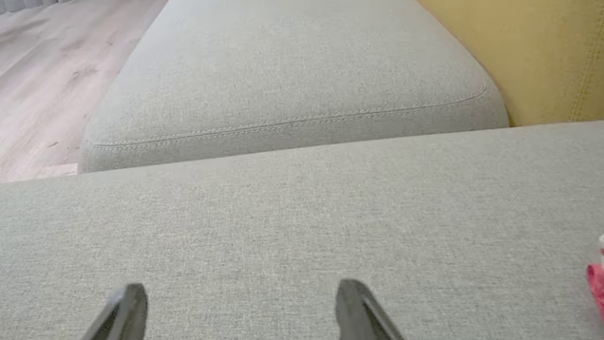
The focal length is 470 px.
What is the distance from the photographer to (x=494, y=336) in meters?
0.234

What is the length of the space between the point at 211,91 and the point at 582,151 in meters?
0.416

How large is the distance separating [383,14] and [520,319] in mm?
670

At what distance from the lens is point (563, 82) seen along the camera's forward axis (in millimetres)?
569

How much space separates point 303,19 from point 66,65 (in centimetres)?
165.5

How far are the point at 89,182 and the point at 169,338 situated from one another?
24.1cm

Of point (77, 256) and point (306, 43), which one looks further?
point (306, 43)

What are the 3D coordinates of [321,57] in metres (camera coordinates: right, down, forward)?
(0.023, -0.148, 0.680)

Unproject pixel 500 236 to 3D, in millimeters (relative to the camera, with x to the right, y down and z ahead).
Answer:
(119, 41, 301)

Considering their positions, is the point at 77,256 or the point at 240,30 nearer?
the point at 77,256

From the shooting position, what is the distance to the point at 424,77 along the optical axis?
62.9 cm

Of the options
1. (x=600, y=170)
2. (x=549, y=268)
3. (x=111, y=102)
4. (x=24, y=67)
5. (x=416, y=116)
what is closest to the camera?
(x=549, y=268)

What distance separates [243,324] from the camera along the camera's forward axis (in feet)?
0.802

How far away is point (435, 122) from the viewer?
59.6 centimetres

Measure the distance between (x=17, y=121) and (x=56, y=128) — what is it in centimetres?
22.6

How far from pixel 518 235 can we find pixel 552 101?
34.1 centimetres

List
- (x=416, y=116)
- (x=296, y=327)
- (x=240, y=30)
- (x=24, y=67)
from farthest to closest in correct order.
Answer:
(x=24, y=67) → (x=240, y=30) → (x=416, y=116) → (x=296, y=327)

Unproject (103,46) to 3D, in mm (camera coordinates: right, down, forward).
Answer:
(-963, -600, 2299)

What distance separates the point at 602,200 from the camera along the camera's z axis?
33.1cm

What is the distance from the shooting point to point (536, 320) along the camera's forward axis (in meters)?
0.243

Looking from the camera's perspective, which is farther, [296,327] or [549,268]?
[549,268]

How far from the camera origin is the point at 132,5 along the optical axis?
9.791 ft

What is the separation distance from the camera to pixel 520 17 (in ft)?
2.074
